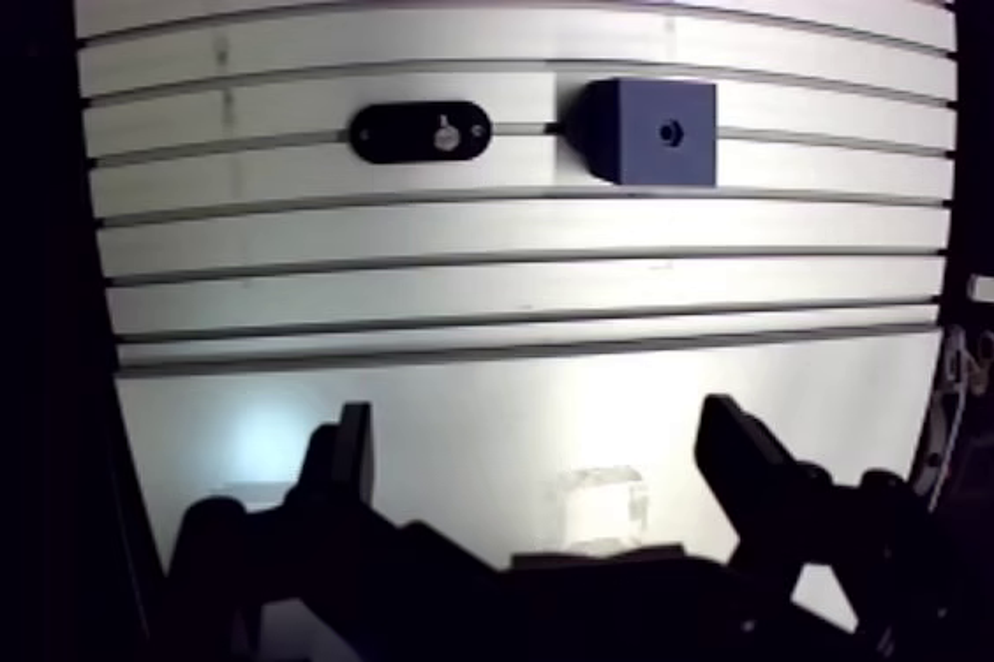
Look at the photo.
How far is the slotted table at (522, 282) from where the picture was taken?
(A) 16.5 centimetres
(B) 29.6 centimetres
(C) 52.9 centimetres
C
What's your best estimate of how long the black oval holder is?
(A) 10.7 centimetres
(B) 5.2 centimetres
A
